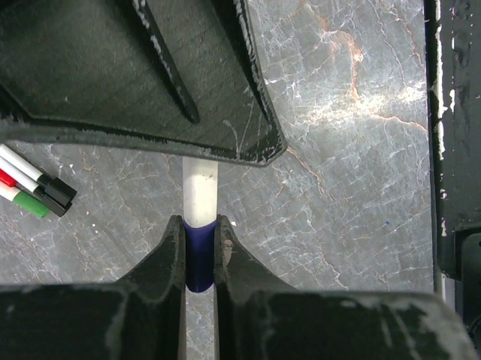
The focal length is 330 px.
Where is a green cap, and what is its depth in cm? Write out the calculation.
Location: (25, 202)
Edge pixels: (16, 195), (46, 213)
Size in the image = √((46 − 16)² + (213 − 195)²) = 35 px
True size ≈ 3.1 cm
Depth = focal length × true size ÷ size in the image = 330 × 3.1 ÷ 35 = 29.2 cm
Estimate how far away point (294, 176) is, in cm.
26.5
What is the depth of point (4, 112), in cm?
6.2
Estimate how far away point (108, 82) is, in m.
0.076
